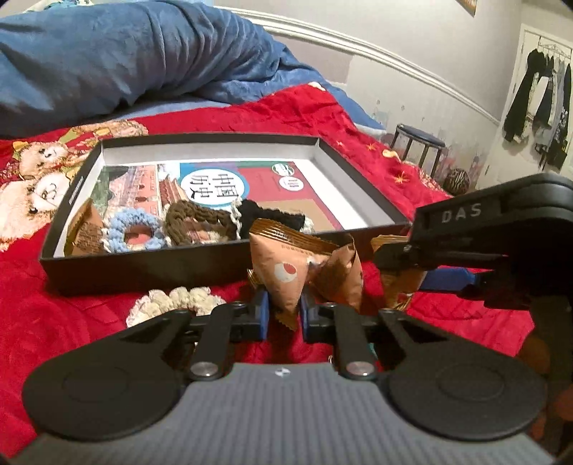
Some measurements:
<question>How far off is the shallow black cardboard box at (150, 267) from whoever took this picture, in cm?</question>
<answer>16.2</answer>
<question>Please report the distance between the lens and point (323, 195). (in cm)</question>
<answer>32.2</answer>
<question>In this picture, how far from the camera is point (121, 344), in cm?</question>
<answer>6.2</answer>
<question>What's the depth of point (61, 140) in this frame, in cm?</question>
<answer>33.3</answer>
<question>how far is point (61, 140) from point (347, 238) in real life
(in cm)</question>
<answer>49.2</answer>
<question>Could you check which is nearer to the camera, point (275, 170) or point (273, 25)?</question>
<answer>point (275, 170)</answer>
